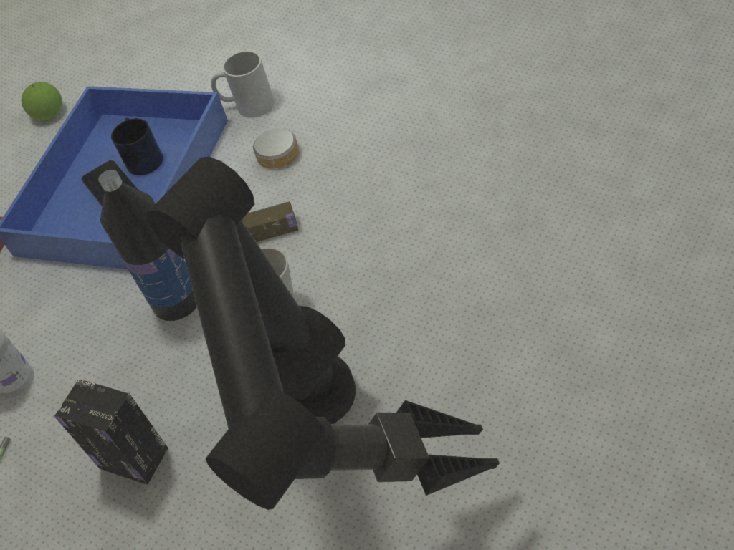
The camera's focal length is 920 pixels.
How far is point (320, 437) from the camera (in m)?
1.043
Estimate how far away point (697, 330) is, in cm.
140.0
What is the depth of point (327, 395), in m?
1.395
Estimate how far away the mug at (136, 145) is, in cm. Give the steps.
Physical size ≈ 11.4 cm
Edges: (124, 121), (150, 173)
Apparent size = √((150 - 124)² + (173 - 121)²) = 58 px
Distance = focal length · physical size / apparent size = 920 · 11.4 / 58 = 180.8 cm
